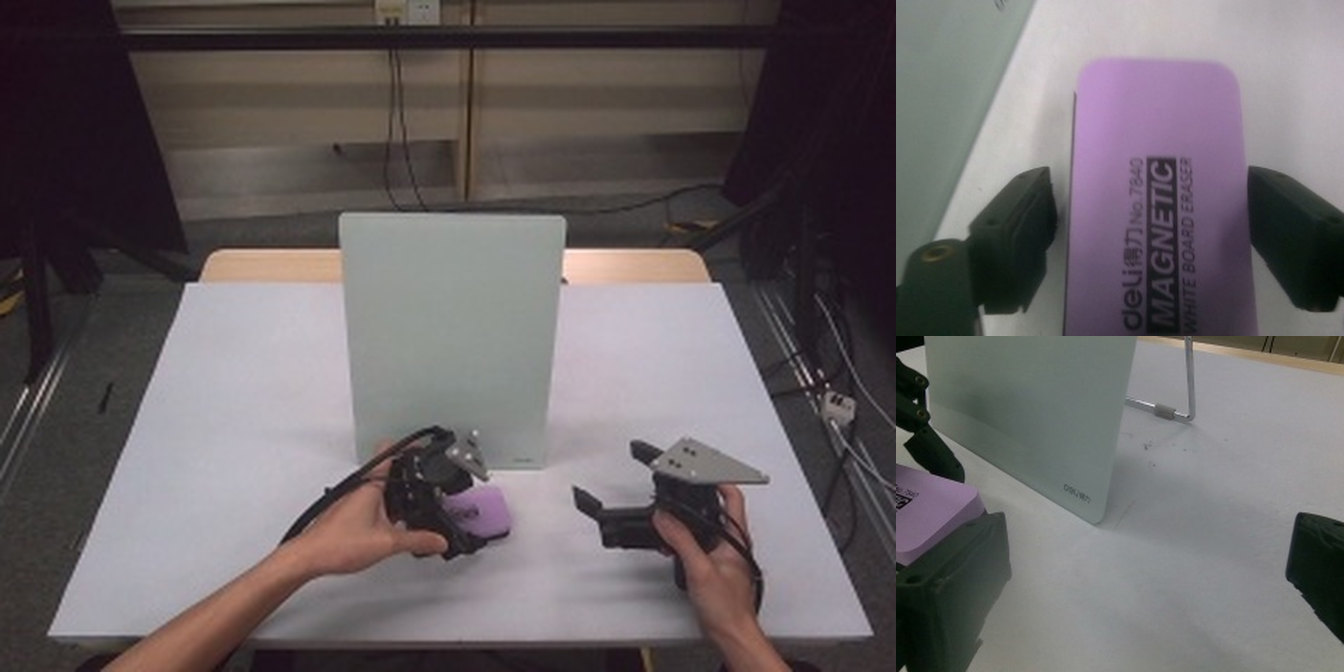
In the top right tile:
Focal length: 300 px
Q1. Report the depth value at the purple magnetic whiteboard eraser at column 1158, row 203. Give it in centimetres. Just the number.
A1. 8.7

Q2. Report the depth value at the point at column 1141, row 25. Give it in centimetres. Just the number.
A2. 13.2

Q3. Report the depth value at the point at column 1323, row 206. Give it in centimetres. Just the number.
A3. 7.0

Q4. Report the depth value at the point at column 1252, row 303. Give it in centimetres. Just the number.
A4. 8.3

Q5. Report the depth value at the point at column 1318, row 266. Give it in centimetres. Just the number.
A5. 6.7

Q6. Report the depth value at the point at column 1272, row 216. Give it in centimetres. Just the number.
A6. 8.0

